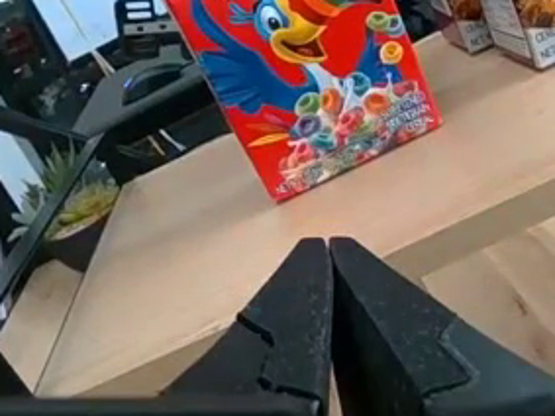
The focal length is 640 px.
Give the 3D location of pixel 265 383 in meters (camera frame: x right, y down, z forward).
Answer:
(-0.001, 0.016, 0.062)

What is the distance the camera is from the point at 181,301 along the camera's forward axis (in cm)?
22.0

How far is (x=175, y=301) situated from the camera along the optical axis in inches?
8.72

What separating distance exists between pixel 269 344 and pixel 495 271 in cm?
35.9

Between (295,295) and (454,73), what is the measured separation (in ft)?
0.767

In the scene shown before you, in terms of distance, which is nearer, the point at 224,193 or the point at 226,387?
the point at 226,387

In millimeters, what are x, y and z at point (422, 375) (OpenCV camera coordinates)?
(14, 16, 64)

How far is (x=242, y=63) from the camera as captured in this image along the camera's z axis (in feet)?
0.746

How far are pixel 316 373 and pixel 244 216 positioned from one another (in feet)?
0.643

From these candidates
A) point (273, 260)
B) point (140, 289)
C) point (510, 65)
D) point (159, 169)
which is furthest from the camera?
point (159, 169)

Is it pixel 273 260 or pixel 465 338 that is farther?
pixel 273 260

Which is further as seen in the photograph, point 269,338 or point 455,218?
point 455,218

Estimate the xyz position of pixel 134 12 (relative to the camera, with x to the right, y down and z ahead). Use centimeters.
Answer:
(-13.3, -18.1, 57.5)

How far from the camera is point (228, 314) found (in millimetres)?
200

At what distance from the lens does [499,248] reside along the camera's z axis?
1.375 ft

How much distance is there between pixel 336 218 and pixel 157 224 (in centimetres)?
10.4

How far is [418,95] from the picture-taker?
0.239m

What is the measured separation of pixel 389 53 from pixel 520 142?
57mm

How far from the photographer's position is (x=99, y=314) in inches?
9.38

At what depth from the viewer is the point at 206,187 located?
30.8 cm

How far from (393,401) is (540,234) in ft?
1.235

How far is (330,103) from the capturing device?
0.236m

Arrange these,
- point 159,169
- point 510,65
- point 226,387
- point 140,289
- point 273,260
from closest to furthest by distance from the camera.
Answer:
point 226,387 → point 273,260 → point 140,289 → point 510,65 → point 159,169
